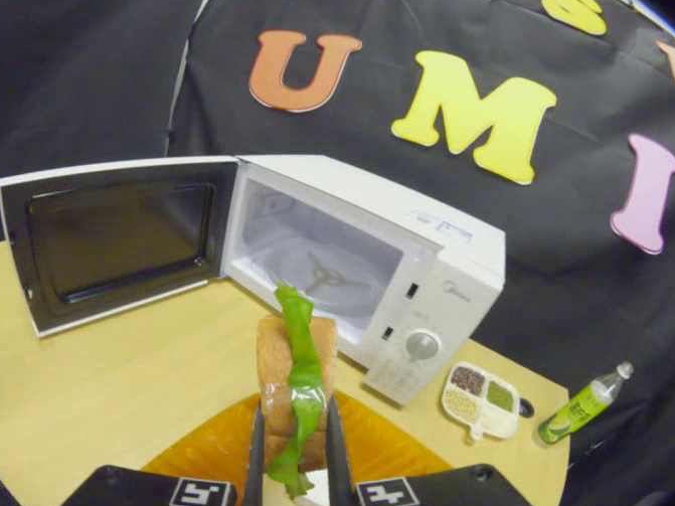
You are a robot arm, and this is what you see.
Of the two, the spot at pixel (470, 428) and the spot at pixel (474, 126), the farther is the spot at pixel (474, 126).
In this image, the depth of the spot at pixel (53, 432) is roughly 7.4 inches.
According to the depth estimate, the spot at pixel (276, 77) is 29.6 inches from the camera.
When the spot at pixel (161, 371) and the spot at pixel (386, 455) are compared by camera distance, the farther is the spot at pixel (161, 371).
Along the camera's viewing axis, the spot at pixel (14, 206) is 7.9 inches out.
